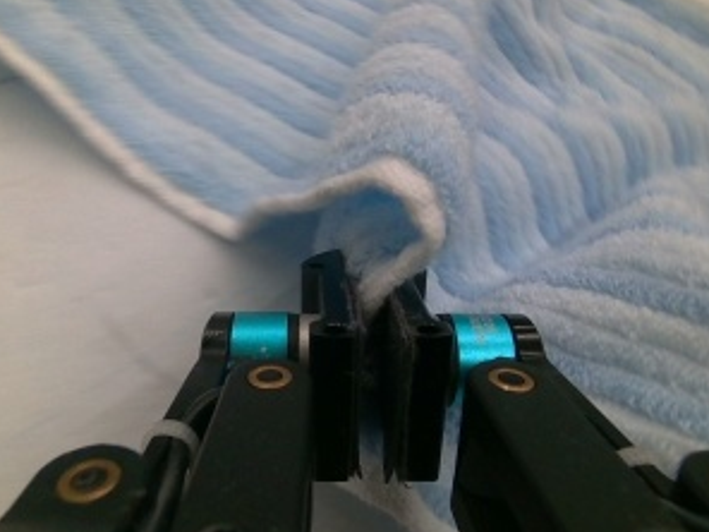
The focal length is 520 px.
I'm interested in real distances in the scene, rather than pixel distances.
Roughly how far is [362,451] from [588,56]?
17.6cm

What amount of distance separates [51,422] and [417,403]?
0.240 ft

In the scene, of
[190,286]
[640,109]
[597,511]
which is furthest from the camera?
[640,109]

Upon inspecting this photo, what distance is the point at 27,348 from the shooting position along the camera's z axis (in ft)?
0.345

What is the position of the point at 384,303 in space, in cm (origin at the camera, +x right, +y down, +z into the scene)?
(0.5, 0.6, 9.1)

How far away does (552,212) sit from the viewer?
151 millimetres

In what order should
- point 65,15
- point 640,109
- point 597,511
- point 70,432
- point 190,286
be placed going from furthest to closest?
point 640,109 → point 65,15 → point 190,286 → point 70,432 → point 597,511

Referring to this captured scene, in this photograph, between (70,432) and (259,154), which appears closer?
(70,432)

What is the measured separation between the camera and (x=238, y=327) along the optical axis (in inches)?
3.23

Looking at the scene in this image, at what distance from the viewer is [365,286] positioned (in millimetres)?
94

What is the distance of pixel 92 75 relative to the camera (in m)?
0.145

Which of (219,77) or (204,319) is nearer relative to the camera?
(204,319)

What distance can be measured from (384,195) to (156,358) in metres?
0.060

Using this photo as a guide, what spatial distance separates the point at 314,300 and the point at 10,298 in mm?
74

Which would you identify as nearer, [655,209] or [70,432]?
[70,432]

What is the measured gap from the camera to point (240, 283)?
0.409 feet

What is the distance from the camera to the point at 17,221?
0.401 feet

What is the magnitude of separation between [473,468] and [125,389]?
0.234ft

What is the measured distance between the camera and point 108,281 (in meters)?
0.118

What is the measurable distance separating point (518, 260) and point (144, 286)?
9.1 centimetres

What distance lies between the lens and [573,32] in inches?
8.04

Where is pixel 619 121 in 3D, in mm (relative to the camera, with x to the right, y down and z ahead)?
(88, -48, 182)

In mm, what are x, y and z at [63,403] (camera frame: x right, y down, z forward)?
(-59, 28, 100)
